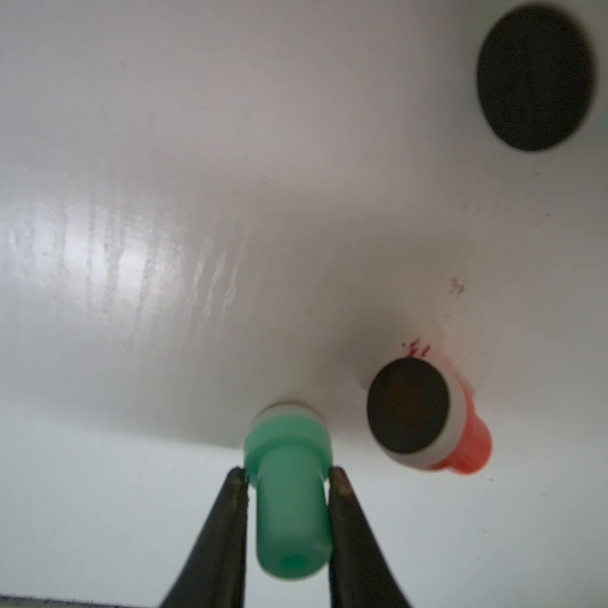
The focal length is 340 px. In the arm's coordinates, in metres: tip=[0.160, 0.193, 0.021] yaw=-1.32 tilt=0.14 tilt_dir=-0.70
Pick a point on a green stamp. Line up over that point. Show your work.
Green stamp: at (288, 526)
Spot straight below the gripper: (290, 492)
Error right in the picture ≈ -0.003 m
Error up in the picture ≈ 0.011 m, after correcting for the viewing angle (in raw pixels, the point is below the landing spot)
Picture right, in the arm's axes = (cos(yaw), sin(yaw)) = (cos(-1.32), sin(-1.32)) = (0.248, -0.969)
Picture up, in the arm's axes = (-sin(yaw), cos(yaw)) = (0.969, 0.248)
Move = error right × picture right + error up × picture up = -0.003 × (0.248, -0.969) + 0.011 × (0.969, 0.248) = (0.010, 0.006) m
Goal = tip + move = (0.160, 0.193) + (0.010, 0.006) = (0.170, 0.199) m
Length of the move = √(0.010² + 0.006²) = 0.012 m
Lined up before moving (within 0.02 m)? 0.012 < 0.02, so yes
